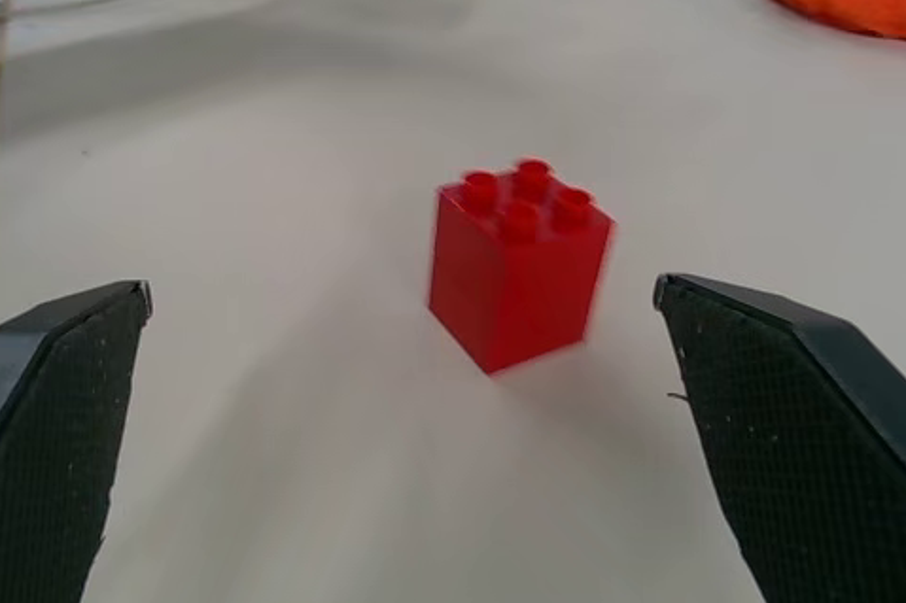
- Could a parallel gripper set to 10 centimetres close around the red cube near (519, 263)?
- Yep.
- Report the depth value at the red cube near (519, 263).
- 16.3 centimetres or so.
